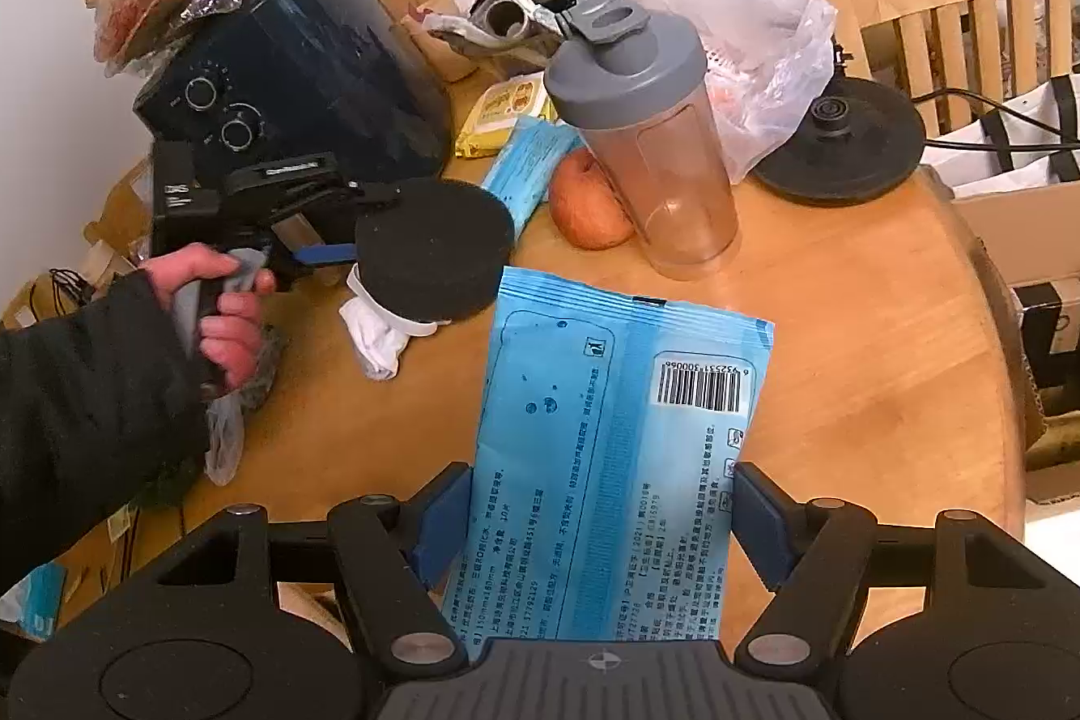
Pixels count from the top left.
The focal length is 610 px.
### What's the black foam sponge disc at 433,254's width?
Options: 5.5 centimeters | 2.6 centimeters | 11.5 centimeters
11.5 centimeters

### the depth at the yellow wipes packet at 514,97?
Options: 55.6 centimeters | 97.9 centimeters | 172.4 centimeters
55.6 centimeters

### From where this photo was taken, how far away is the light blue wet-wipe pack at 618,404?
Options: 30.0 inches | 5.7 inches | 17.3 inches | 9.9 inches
5.7 inches

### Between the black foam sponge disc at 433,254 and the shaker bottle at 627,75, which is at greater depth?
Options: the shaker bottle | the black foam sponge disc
the black foam sponge disc

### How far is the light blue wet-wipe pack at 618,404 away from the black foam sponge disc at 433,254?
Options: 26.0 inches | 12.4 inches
12.4 inches

